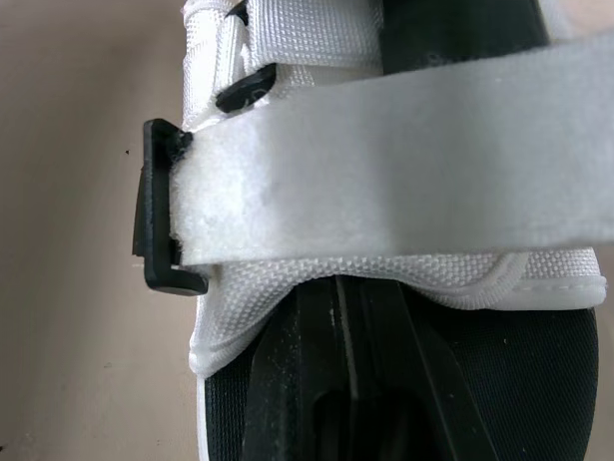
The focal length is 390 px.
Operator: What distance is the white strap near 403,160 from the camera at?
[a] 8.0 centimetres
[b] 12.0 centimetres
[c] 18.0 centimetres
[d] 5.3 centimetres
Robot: d
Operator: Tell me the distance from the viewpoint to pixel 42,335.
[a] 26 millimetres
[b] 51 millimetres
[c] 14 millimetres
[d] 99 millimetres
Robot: d
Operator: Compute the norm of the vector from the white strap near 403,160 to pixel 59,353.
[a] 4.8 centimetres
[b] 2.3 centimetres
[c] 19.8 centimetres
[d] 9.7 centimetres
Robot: d
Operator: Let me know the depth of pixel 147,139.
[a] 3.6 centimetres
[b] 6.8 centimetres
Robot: b
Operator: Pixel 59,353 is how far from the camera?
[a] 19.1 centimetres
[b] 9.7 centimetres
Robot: b
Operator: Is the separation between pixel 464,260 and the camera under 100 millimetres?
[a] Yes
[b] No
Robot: a
